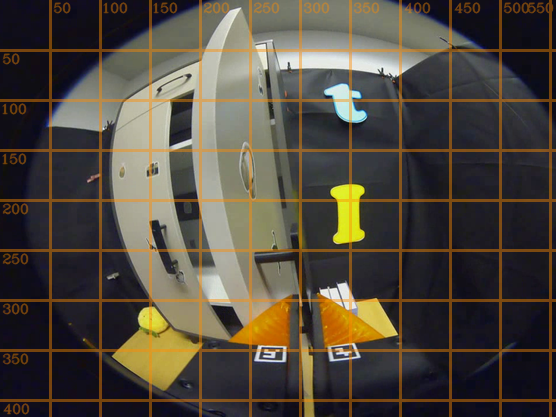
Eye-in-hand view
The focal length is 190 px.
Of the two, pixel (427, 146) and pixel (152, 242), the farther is pixel (427, 146).
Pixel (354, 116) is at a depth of 0.490 meters.
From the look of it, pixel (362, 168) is 0.518 meters from the camera.
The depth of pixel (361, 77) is 0.474 meters.
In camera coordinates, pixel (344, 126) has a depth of 0.499 meters.
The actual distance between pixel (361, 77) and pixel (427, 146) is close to 0.385 meters.
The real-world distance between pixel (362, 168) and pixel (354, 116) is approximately 0.201 meters.
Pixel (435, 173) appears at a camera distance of 0.434 meters.
